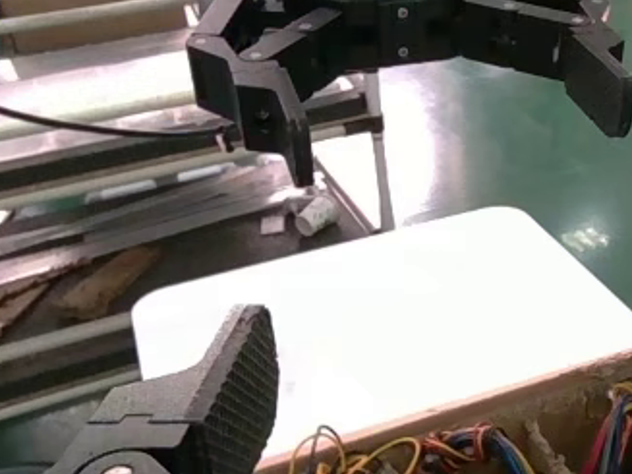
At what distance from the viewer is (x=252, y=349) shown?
141mm

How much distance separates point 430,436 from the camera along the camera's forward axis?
0.50 m

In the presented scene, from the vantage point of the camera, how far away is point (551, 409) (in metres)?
0.50

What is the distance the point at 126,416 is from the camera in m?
0.12

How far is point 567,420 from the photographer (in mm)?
503
